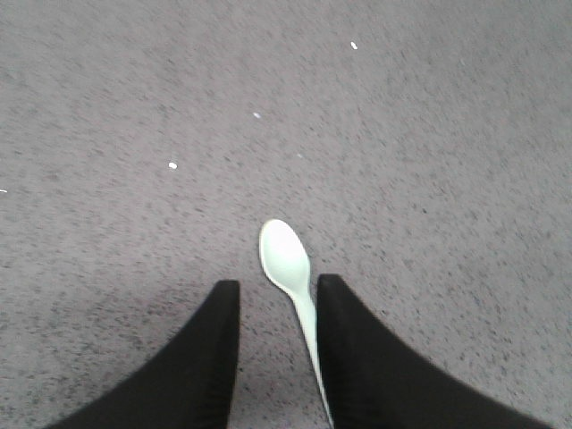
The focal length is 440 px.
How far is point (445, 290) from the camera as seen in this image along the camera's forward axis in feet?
1.108

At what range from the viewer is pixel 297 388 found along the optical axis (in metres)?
0.288

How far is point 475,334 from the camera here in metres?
0.325

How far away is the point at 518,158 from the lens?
41.3 centimetres

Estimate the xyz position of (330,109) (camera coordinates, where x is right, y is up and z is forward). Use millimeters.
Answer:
(50, 78, 403)

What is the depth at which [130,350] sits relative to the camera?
28.2cm

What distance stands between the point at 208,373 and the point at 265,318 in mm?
238

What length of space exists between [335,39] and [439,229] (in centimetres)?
21.6

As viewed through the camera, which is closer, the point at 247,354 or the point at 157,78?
the point at 247,354

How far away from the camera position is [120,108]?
36.7 cm

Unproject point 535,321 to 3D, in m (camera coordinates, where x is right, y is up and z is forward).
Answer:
(0.196, -0.095, 0.338)

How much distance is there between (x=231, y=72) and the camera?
0.405 m

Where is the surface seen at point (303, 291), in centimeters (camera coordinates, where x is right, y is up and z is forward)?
(1.9, -6.7, 30.9)

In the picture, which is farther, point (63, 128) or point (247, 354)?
point (63, 128)

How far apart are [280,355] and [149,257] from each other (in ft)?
0.367

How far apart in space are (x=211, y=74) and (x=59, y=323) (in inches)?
9.32

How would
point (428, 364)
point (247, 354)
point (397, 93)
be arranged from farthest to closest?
1. point (397, 93)
2. point (247, 354)
3. point (428, 364)

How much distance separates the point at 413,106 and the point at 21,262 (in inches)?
13.74

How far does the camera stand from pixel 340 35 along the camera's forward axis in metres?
0.453

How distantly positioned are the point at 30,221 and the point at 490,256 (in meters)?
0.347

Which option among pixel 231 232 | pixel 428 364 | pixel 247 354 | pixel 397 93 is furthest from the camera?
pixel 397 93

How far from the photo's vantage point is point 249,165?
1.184ft

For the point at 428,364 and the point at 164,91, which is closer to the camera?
the point at 428,364
